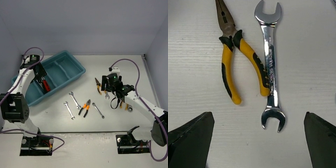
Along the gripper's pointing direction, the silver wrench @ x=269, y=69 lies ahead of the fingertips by 11.7 cm.
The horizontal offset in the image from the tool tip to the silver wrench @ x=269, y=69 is 1.6 cm to the right.
